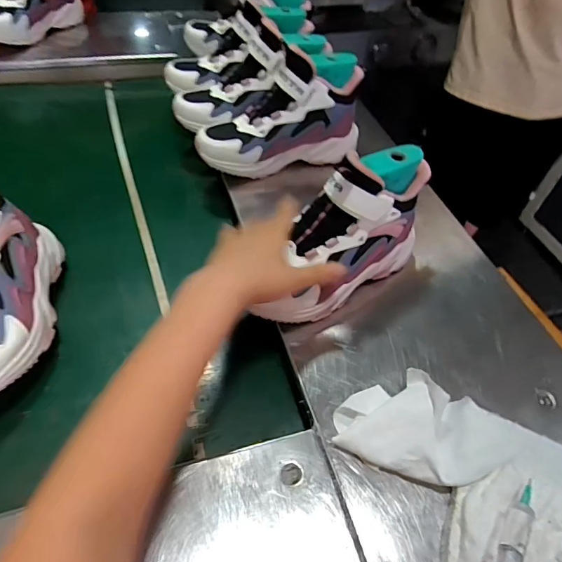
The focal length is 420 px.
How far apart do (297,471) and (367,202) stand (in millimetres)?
256

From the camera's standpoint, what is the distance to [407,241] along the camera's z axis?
50.6 cm

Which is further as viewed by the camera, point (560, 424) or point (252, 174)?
point (252, 174)

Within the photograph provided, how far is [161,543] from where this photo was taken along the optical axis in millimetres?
311

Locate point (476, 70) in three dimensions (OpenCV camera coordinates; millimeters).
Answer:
(371, -397, 833)

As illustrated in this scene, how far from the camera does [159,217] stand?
0.60 m

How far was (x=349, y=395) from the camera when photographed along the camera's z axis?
15.99 inches

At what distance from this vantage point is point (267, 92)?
1.995 feet

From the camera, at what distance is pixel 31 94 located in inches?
33.96

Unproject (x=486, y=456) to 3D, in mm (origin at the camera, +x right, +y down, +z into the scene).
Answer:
(174, 149, 353)

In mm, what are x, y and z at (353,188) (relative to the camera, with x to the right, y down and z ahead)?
(69, -86, 406)

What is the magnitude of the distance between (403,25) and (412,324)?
1180 mm

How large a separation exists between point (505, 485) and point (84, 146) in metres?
0.98

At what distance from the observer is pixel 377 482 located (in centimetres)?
35.6

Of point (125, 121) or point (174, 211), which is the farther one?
point (125, 121)

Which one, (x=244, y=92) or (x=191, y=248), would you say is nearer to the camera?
(x=191, y=248)

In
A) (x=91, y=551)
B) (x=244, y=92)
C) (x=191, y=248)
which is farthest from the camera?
(x=244, y=92)

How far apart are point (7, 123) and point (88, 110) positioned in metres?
0.15

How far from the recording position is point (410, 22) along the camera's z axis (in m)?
1.30

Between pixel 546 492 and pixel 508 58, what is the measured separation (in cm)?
75.5

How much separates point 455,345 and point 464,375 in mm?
33

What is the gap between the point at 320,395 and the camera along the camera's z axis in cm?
40.4

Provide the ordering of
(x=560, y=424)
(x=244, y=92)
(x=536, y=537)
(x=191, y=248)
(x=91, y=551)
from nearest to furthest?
(x=91, y=551)
(x=536, y=537)
(x=560, y=424)
(x=191, y=248)
(x=244, y=92)
